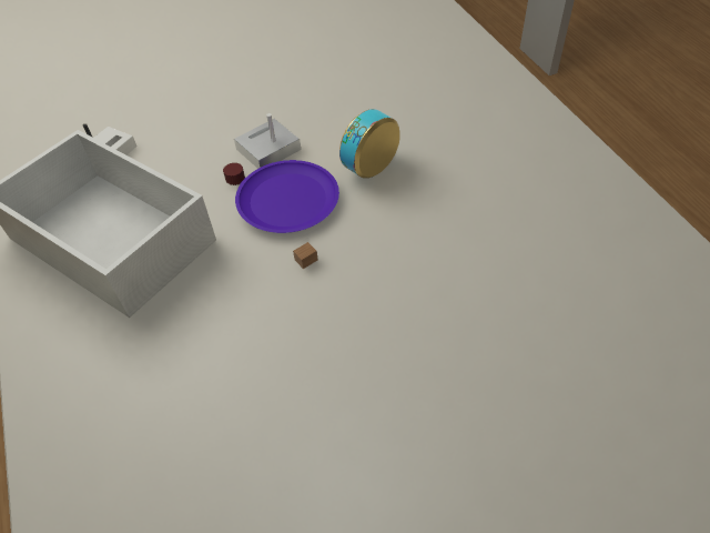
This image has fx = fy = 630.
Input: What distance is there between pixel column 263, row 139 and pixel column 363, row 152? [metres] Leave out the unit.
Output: 0.162
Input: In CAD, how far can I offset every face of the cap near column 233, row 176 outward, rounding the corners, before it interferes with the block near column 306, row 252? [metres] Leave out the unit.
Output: 0.155
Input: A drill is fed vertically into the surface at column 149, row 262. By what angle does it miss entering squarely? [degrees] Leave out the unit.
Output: 90
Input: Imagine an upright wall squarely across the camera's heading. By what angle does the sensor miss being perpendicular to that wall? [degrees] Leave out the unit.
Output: 39
